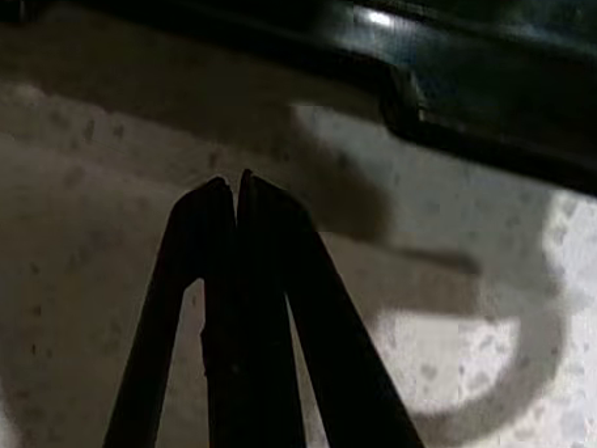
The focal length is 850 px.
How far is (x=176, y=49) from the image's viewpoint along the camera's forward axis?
0.152 m

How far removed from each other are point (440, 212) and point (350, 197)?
0.056ft

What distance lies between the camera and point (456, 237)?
0.552 ft

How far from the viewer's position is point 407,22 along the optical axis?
0.471 ft

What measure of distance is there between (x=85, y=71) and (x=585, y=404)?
0.121m

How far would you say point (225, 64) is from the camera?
15.3 cm

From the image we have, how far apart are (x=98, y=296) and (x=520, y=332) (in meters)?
0.085

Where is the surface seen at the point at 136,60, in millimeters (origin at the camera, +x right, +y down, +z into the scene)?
(-30, -30, 153)

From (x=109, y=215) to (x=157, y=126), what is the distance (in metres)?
0.022

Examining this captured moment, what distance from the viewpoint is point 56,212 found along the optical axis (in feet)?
0.547

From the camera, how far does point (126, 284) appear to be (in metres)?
0.174

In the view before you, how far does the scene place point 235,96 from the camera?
0.156 metres

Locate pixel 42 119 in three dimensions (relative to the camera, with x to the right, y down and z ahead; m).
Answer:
(-0.049, -0.020, 0.158)

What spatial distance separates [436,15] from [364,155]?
2.9 centimetres

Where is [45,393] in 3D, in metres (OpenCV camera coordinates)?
(-0.058, 0.039, 0.187)

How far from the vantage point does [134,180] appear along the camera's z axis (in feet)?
0.535

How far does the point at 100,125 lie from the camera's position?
158 millimetres

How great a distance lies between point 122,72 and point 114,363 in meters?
0.065
